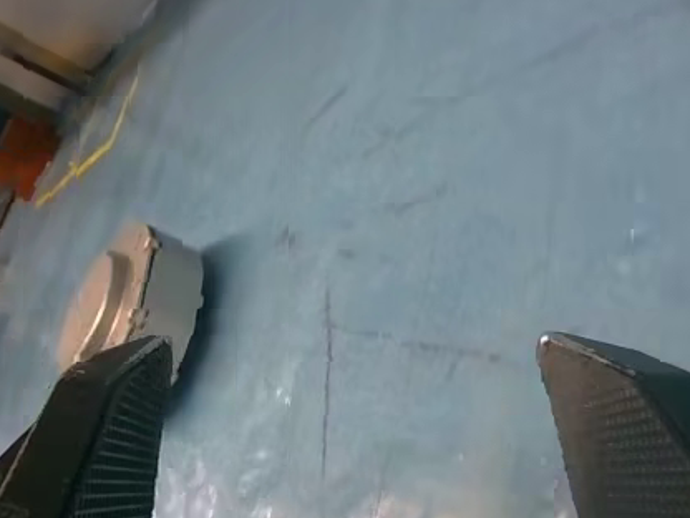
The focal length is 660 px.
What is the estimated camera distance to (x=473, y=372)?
16.1cm

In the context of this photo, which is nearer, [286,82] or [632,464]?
[632,464]

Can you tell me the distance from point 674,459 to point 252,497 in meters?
0.17

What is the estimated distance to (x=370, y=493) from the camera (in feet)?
0.56

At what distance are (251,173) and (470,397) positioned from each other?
199 mm

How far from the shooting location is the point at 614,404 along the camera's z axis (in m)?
0.08

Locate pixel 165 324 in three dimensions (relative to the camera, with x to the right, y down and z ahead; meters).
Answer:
(-0.075, 0.028, 0.267)

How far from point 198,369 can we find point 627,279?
0.20 m

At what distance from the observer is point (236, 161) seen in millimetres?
350

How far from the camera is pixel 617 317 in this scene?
0.14 metres

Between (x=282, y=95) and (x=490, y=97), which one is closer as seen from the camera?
(x=490, y=97)

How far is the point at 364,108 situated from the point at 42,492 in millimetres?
218

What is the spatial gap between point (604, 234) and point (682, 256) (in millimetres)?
19

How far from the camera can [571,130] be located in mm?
170

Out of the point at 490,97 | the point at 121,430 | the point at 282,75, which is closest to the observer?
the point at 121,430

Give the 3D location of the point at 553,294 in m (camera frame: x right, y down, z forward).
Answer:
(0.047, 0.008, 0.154)

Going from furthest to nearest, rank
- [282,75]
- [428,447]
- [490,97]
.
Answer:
[282,75], [490,97], [428,447]

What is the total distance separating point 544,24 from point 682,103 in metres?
0.06

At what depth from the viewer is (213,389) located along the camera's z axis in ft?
0.88

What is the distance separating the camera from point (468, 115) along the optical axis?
0.20 meters

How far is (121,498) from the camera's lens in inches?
2.93

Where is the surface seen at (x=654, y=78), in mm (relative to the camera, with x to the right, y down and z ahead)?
(69, -41, 156)

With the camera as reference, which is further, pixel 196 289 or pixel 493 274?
pixel 196 289
